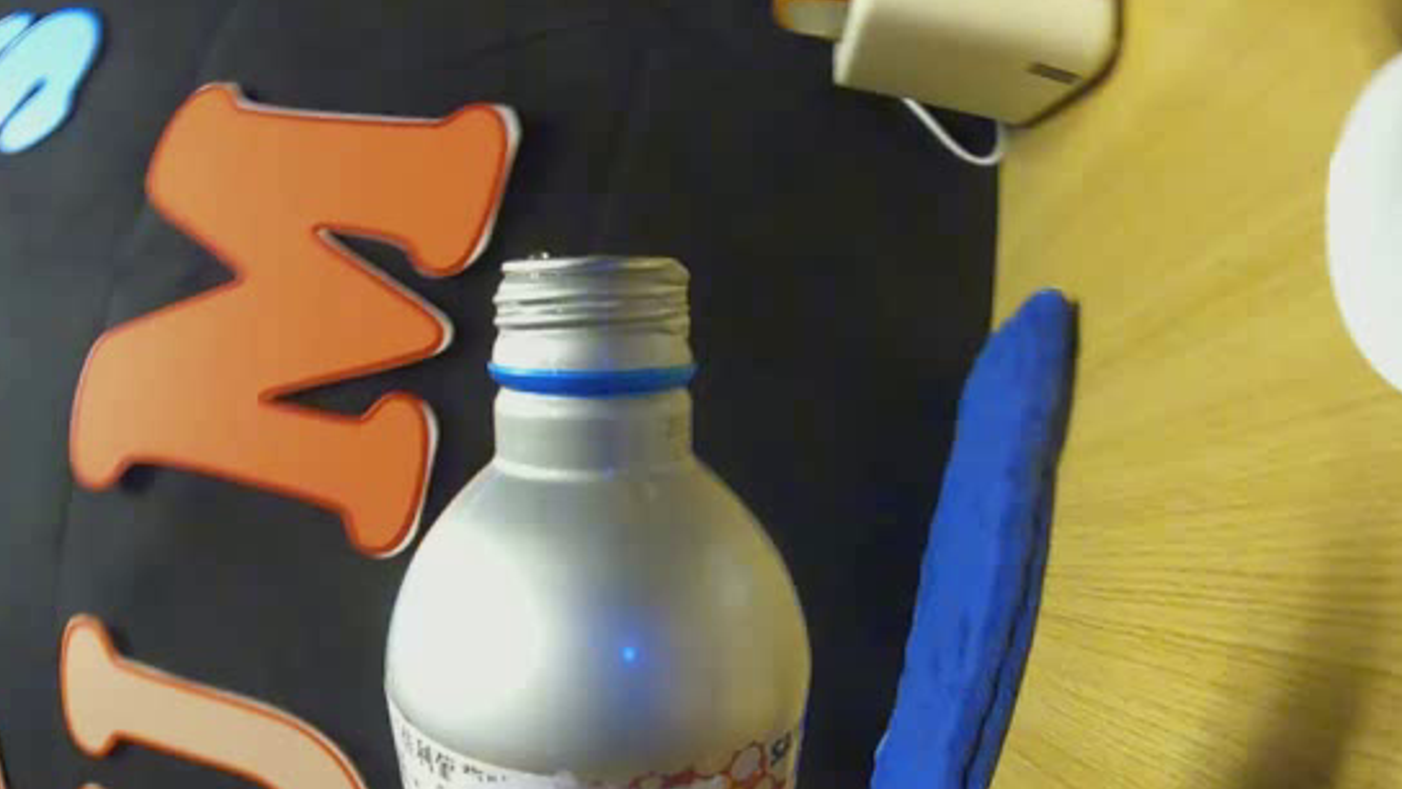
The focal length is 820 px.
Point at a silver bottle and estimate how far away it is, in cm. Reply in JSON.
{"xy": [594, 661], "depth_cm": 9.1}
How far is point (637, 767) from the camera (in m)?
0.091
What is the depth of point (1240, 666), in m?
0.186
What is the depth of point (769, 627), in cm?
10.0
